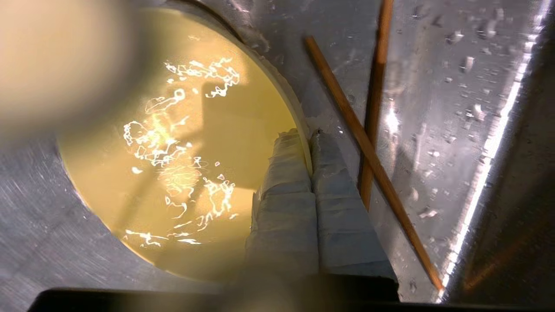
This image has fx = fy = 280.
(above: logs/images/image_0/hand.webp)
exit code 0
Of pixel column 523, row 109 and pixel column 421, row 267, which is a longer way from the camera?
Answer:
pixel column 421, row 267
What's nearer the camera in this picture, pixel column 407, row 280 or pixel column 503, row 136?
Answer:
pixel column 503, row 136
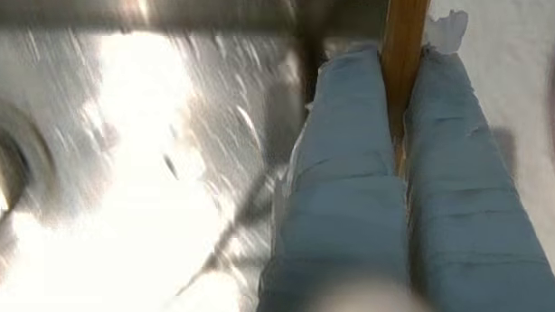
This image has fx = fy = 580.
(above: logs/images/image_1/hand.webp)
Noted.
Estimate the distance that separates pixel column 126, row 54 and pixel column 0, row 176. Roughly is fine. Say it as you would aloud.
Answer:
one hundred twenty-one millimetres
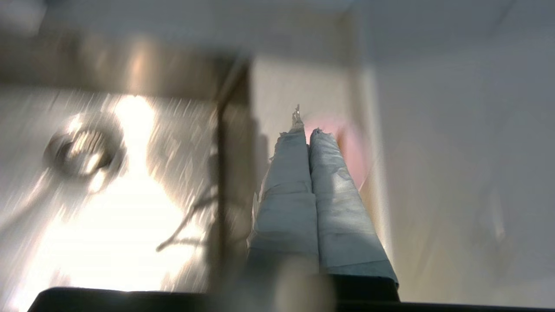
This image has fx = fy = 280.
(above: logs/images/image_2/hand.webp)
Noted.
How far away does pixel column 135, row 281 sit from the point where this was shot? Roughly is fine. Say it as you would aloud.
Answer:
five hundred one millimetres
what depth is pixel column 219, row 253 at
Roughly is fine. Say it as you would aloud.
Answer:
five hundred fifty-seven millimetres
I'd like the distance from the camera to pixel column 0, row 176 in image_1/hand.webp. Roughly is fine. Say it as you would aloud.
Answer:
four hundred thirty millimetres
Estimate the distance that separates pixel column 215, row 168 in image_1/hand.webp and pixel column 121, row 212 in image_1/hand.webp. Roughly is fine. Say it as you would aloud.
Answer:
seventy-two millimetres
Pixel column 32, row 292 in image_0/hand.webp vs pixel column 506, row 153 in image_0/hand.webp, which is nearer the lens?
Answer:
pixel column 506, row 153 in image_0/hand.webp
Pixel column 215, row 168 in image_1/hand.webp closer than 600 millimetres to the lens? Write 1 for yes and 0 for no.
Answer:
1
